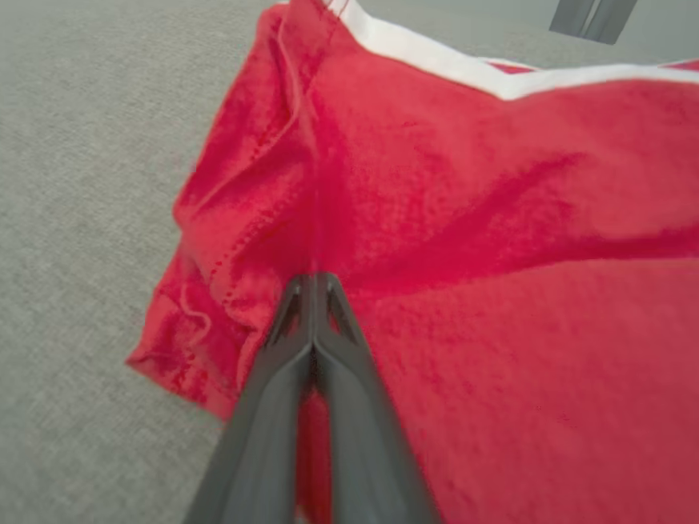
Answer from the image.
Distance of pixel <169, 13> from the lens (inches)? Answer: ~10.0 in.
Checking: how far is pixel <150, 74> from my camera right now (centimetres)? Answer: ~20.3 cm.
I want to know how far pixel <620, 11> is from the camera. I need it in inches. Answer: ~17.8 in.
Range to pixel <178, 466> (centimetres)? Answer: ~9.9 cm.
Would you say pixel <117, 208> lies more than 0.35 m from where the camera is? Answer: No.
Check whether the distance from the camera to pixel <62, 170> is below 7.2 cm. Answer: No.
